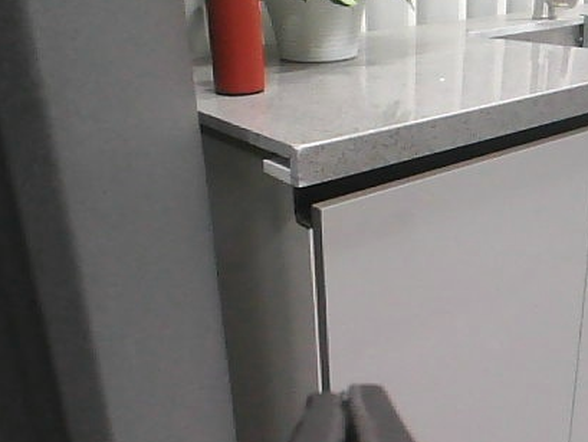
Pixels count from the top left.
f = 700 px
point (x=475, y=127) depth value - 81.0 cm
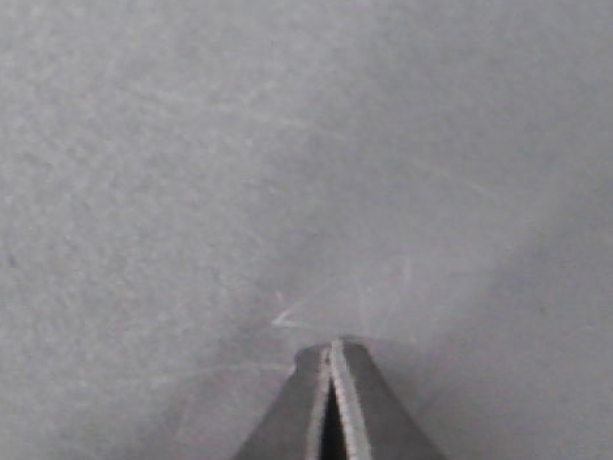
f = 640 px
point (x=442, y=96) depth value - 10.6 cm
